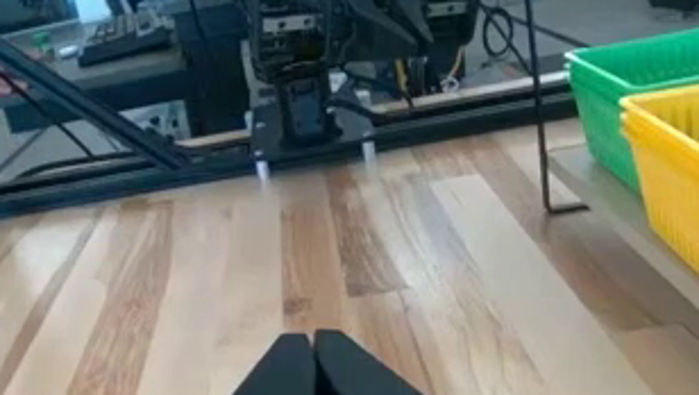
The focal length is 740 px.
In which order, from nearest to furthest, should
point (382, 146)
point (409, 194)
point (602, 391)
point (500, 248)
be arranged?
point (602, 391) < point (500, 248) < point (409, 194) < point (382, 146)

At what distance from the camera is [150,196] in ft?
2.193

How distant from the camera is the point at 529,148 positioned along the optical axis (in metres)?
0.633

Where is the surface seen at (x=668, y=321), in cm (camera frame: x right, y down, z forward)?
(15.7, 6.2, 38.7)

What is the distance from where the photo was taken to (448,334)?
0.400 meters

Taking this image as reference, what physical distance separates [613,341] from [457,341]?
0.074 meters

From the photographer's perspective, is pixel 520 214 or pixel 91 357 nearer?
pixel 91 357

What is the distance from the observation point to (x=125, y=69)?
99.8 cm

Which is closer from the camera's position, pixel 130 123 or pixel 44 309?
pixel 44 309

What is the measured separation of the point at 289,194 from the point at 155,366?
0.794 feet

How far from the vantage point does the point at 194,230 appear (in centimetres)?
57.6

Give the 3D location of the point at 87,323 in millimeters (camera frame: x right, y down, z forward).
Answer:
(-172, 83, 459)

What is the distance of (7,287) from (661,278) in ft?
1.450

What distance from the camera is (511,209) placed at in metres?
0.530

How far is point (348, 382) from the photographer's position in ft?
0.284

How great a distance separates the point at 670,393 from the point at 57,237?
476mm

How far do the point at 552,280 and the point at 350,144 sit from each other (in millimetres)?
296

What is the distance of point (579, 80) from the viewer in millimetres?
525

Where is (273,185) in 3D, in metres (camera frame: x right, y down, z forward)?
(-0.068, -0.011, 0.640)

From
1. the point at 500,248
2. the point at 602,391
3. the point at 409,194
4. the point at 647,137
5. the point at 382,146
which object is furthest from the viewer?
the point at 382,146

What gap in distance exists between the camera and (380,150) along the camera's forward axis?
0.693 meters

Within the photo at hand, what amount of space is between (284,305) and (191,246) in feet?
0.430

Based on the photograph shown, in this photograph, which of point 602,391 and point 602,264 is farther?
point 602,264
